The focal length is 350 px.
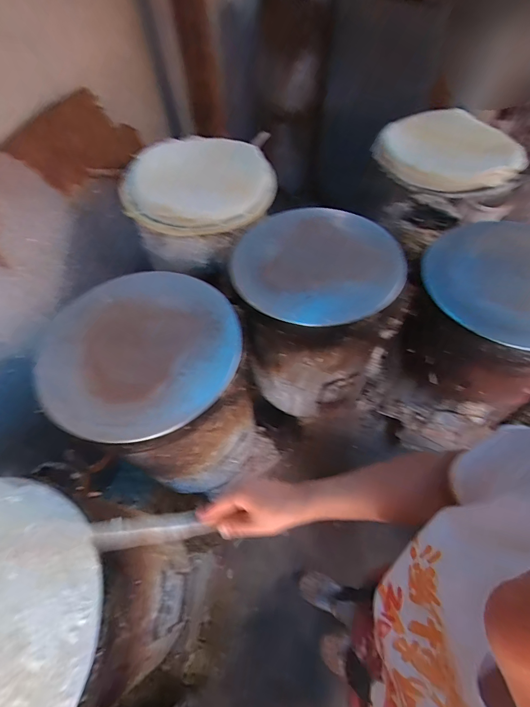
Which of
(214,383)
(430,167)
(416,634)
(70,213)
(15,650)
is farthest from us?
(70,213)

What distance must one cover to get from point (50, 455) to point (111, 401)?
0.498m

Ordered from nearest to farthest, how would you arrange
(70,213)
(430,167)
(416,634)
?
(416,634) → (430,167) → (70,213)

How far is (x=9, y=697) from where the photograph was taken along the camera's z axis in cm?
39.9

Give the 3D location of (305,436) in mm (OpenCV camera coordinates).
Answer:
(165, 338, 1409)

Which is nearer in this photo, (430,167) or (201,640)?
(430,167)

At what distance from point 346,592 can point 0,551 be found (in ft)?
1.951

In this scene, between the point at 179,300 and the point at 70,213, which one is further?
the point at 70,213

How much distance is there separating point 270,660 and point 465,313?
120.3cm

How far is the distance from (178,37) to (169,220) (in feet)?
3.296

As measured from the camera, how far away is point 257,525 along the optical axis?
44.6cm

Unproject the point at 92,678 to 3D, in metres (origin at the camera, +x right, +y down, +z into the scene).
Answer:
(-0.206, 0.388, 0.416)

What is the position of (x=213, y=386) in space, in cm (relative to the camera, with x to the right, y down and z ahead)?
(-9.2, 5.9, 61.7)

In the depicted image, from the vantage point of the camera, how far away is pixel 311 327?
0.678 meters

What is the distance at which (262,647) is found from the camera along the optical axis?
112.5 cm

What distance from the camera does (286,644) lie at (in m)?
1.137

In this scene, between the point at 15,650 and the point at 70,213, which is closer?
the point at 15,650

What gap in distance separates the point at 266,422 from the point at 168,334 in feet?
2.680

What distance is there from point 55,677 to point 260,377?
0.752 m

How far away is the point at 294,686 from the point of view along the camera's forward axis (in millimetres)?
1085

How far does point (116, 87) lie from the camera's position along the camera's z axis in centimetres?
114.5

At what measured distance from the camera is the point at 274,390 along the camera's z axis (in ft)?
3.338

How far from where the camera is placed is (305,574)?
1150 mm
